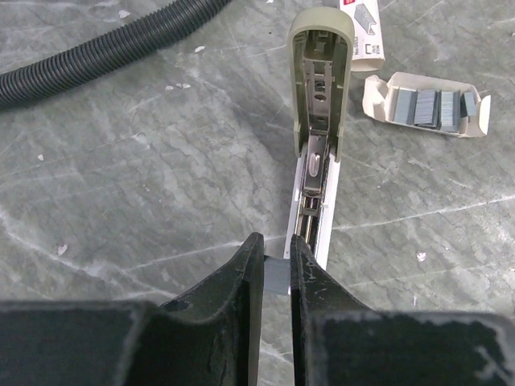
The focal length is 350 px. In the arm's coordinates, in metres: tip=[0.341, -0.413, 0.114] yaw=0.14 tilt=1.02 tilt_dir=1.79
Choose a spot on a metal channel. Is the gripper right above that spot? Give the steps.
Metal channel: pixel (311, 201)
Where the gripper would land: (305, 237)
Offset right in the picture ~ 0.006 m
Offset up in the picture ~ 0.022 m
Picture right, in the arm's axes = (cos(yaw), sin(yaw)) = (cos(0.14), sin(0.14)) = (0.990, 0.140)
Picture up, in the arm's axes = (-sin(yaw), cos(yaw)) = (-0.140, 0.990)
Move = offset right * picture right + offset up * picture up = 0.006 * (0.990, 0.140) + 0.022 * (-0.140, 0.990) = (0.003, 0.023) m
Goal = tip + move = (0.341, -0.413) + (0.003, 0.023) = (0.344, -0.390) m
Distance to move = sqrt(0.003**2 + 0.023**2) = 0.023 m
Lined up (within 0.02 m)? 0.023 >= 0.02, so no
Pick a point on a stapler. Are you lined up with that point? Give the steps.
Stapler: pixel (320, 88)
Where the gripper would land: (305, 237)
Offset right in the picture ~ 0.016 m
Offset up in the picture ~ 0.072 m
Picture right, in the arm's axes = (cos(yaw), sin(yaw)) = (cos(0.14), sin(0.14)) = (0.990, 0.140)
Picture up, in the arm's axes = (-sin(yaw), cos(yaw)) = (-0.140, 0.990)
Move = offset right * picture right + offset up * picture up = 0.016 * (0.990, 0.140) + 0.072 * (-0.140, 0.990) = (0.006, 0.074) m
Goal = tip + move = (0.341, -0.413) + (0.006, 0.074) = (0.347, -0.339) m
Distance to move = sqrt(0.006**2 + 0.074**2) = 0.074 m
Lined up (within 0.02 m)? 0.074 >= 0.02, so no
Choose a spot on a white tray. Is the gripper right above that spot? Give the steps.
White tray: pixel (427, 104)
Where the gripper would land: (305, 237)
Offset right in the picture ~ 0.084 m
Offset up in the picture ~ 0.090 m
Picture right, in the arm's axes = (cos(yaw), sin(yaw)) = (cos(0.14), sin(0.14)) = (0.990, 0.140)
Picture up, in the arm's axes = (-sin(yaw), cos(yaw)) = (-0.140, 0.990)
Move = offset right * picture right + offset up * picture up = 0.084 * (0.990, 0.140) + 0.090 * (-0.140, 0.990) = (0.071, 0.101) m
Goal = tip + move = (0.341, -0.413) + (0.071, 0.101) = (0.412, -0.312) m
Distance to move = sqrt(0.071**2 + 0.101**2) = 0.123 m
Lined up (within 0.02 m)? 0.123 >= 0.02, so no
